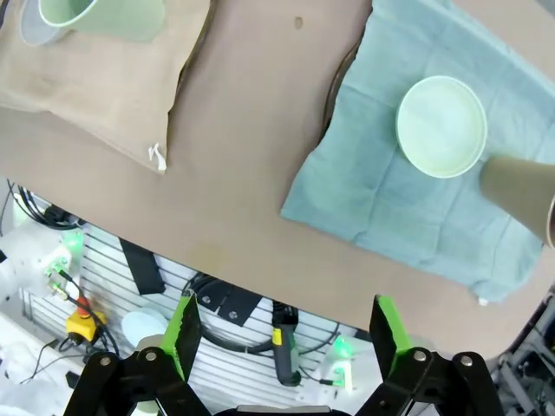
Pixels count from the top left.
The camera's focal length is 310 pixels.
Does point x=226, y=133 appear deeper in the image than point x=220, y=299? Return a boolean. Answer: False
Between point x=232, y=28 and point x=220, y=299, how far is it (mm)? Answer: 479
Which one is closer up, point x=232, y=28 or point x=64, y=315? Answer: point x=232, y=28
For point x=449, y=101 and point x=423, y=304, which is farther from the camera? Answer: point x=423, y=304
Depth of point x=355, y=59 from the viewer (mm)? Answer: 317
